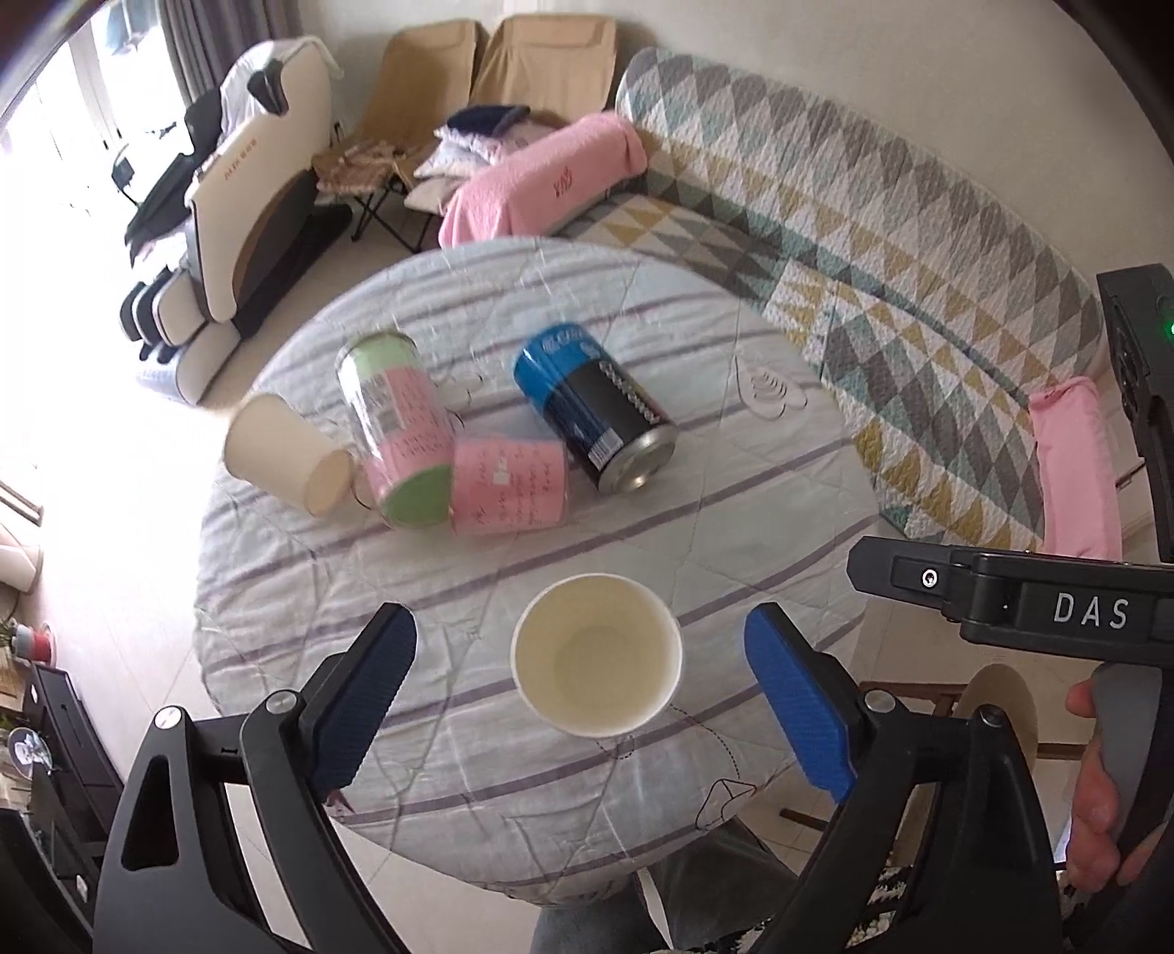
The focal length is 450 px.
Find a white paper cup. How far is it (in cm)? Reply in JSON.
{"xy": [275, 448], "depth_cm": 25.7}
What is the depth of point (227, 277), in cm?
107.5
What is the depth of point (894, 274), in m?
0.855
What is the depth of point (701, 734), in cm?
23.4
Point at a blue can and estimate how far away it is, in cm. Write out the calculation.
Pixel: (617, 432)
Edges: (559, 435), (630, 377)
Apparent size = √((630 − 559)² + (435 − 377)²) = 92 px
Physical size ≈ 5.8 cm
Distance = focal length × physical size ÷ apparent size = 450 × 5.8 ÷ 92 = 28.4 cm
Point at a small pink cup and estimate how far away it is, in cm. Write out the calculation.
Pixel: (507, 485)
Edges: (453, 485), (566, 485)
Apparent size = 566 − 453 = 113 px
Physical size ≈ 6.4 cm
Distance = focal length × physical size ÷ apparent size = 450 × 6.4 ÷ 113 = 25.5 cm
